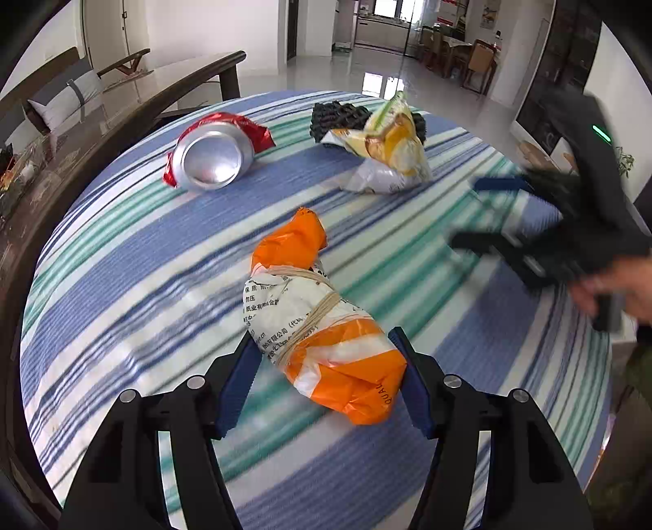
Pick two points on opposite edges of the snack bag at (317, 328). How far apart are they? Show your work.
True span ≈ 4.1 cm
Opposite edges: (269, 358), (355, 306)
Span in the image = sqrt((355 - 269)^2 + (358 - 306)^2) = 100 px
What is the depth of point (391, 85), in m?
1.86
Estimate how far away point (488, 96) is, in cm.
248.6
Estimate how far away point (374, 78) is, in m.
1.94
